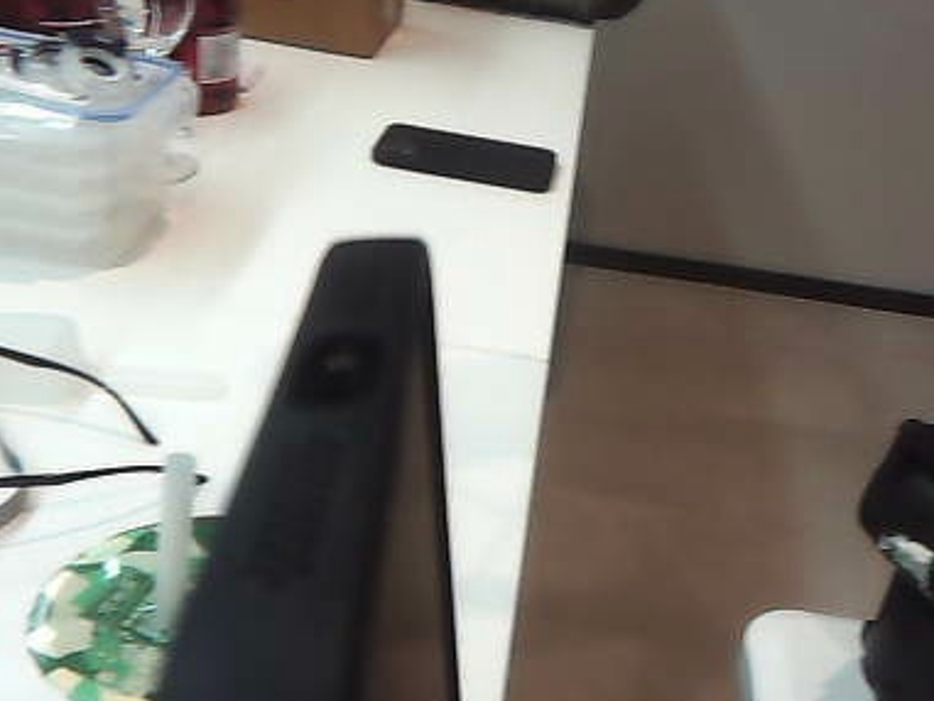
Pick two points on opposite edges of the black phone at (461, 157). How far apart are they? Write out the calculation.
Actual size ~ 16.4 cm
Edge pixels: (377, 143), (553, 172)
Apparent size = sqrt((553 - 377)**2 + (172 - 143)**2) = 178 px
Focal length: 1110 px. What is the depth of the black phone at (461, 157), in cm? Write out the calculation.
Distance from the camera = focal length * actual size / apparent size = 1110 * 16.4 / 178 = 102.3 cm
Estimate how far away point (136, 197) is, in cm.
79.4
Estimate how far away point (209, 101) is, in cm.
104.2
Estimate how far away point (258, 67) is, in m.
1.182
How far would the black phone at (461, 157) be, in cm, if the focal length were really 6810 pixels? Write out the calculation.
Distance from the camera = focal length * actual size / apparent size = 6810 * 16.4 / 178 = 627.4 cm
